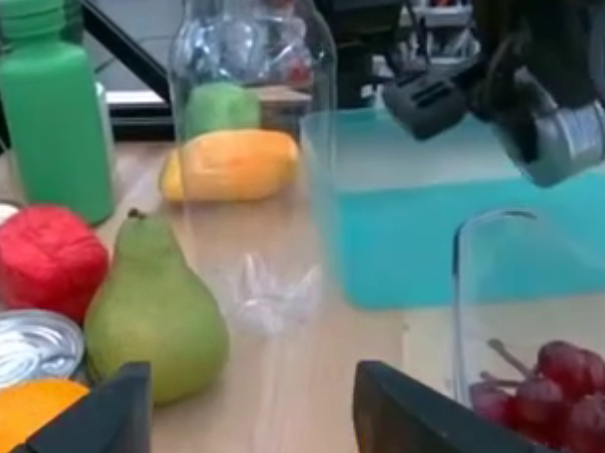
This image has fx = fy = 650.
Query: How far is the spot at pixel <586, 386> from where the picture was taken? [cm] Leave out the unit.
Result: 26.0
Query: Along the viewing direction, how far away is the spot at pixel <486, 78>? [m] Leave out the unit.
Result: 0.414
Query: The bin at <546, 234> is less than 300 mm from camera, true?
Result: no
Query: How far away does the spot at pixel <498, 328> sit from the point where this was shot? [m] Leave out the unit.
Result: 0.396
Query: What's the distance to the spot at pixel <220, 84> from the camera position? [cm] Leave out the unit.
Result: 31.2
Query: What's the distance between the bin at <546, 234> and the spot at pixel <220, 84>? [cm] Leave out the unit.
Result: 20.8
